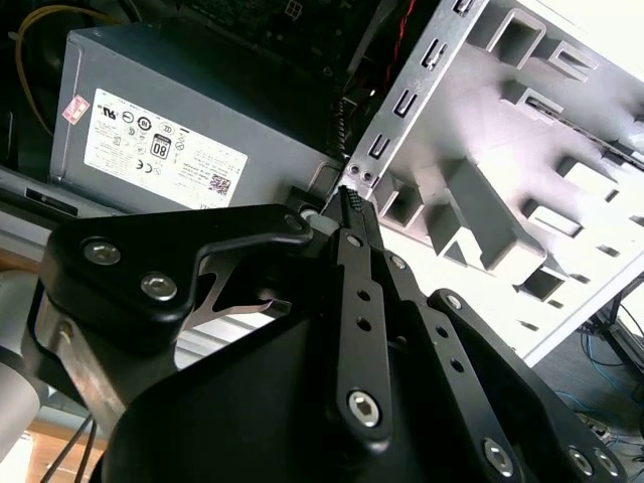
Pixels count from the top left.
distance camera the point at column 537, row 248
roughly 24.1 centimetres

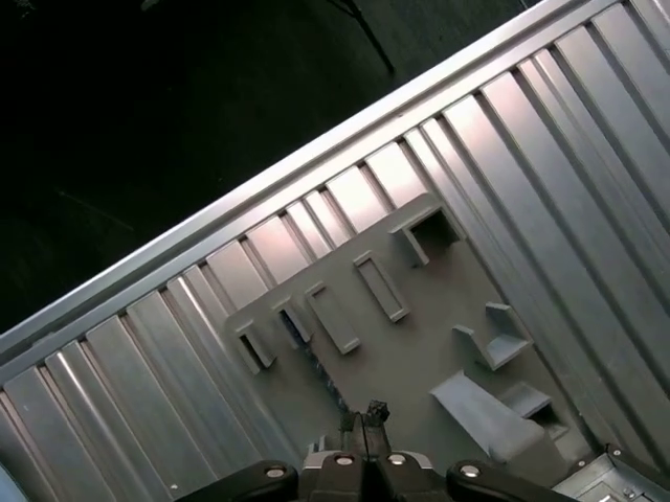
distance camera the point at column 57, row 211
roughly 117.7 centimetres

